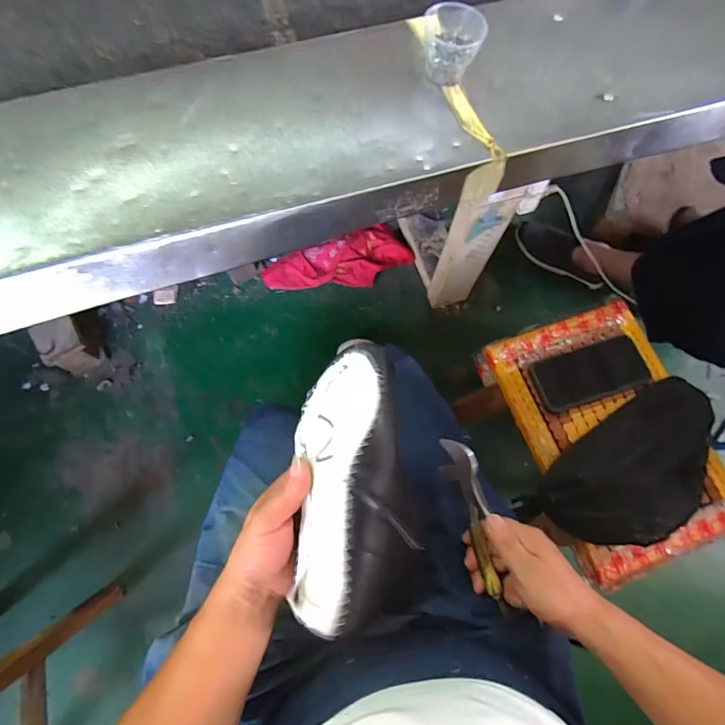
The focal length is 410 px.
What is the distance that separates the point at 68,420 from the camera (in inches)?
40.45

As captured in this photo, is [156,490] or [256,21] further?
[156,490]

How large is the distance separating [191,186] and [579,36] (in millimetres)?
491

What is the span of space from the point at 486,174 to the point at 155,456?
0.96 meters

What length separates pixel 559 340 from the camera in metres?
0.63

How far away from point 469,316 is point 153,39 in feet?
2.95

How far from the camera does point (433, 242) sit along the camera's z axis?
3.604 ft

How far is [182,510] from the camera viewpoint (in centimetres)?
98.5

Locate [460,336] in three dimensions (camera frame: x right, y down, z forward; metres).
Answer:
(0.279, -0.074, 1.172)

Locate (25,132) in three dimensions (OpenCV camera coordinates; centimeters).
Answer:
(-35.5, -24.2, 43.1)

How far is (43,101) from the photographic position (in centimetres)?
43.9

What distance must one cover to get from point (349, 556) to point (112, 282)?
344 millimetres

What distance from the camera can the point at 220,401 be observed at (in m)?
1.06

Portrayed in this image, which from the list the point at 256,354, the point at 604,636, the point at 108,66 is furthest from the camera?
the point at 256,354

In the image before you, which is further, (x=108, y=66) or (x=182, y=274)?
(x=108, y=66)

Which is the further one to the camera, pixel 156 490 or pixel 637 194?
pixel 637 194

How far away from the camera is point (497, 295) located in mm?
1144

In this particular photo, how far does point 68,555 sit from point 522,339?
1079mm

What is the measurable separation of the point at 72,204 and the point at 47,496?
0.90 m

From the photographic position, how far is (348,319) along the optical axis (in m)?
1.14

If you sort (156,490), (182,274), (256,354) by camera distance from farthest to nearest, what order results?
(256,354) > (156,490) > (182,274)

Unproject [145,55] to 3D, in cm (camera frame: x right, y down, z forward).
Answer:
(-27.5, -39.0, 52.0)

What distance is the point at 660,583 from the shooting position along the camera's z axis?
1.01 metres
